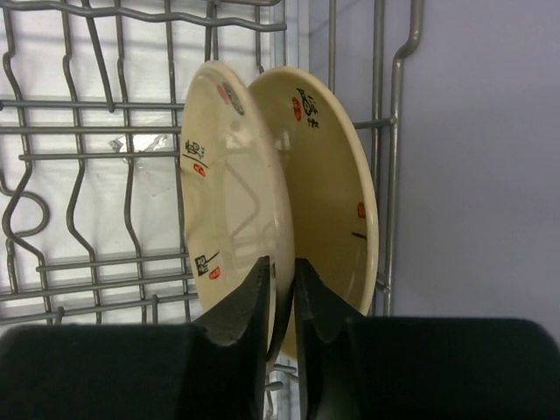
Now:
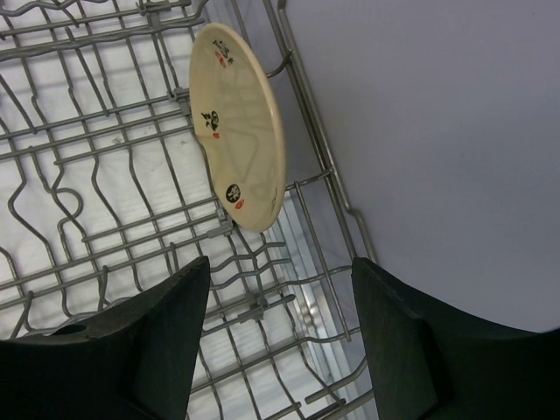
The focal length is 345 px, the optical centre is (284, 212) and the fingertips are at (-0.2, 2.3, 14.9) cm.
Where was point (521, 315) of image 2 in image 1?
out of view
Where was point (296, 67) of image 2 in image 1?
[388, 141]
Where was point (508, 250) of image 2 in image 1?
out of view
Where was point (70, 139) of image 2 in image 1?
[51, 129]
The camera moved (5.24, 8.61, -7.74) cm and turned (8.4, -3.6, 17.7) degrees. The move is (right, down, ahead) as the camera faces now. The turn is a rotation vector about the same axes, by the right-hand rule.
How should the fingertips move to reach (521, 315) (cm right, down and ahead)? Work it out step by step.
Same point in image 1: out of view, so can't triangulate
Depth by eye ≈ 16.2 cm
Right of the camera ≈ 11.3 cm
Down from the camera ≈ 4.9 cm
Offset = (right, down, depth) - fingertips = (11.3, 4.9, 16.2) - (-0.2, 2.3, 14.9) = (11.5, 2.6, 1.3) cm
Would the fingertips close on that exact spot? no
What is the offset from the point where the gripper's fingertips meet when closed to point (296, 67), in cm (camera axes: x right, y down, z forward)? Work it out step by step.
Same point in image 1: (388, 141)
Lens distortion: small
Corrected for the turn = (388, 141) rotated by (-8.4, 3.6, -17.7) degrees = (390, 160)
Parallax in x = 390 - 296 = 94 px
Pixels from centre = 390 - 284 = 106 px
Depth = (focal length · move right - pixels from centre · move ahead) / parallax = (345 · 5.24 - 106 · (-7.74)) / 94 = (1807.8 - (-820.44)) / 94 = 2628.24 / 94 = 28.0 cm
Right of the camera = (x - centre x) · depth / focal length = (296 - 284) · 28.0 / 345 = 1.0 cm
Down from the camera = (y - centre y) · depth / focal length = (67 - 212) · 28.0 / 345 = -11.8 cm
Offset = (right, down, depth) - fingertips = (1.0, -11.8, 28.0) - (-0.2, 2.3, 14.9) = (1.2, -14.1, 13.1) cm
Would the fingertips close on that exact spot? no
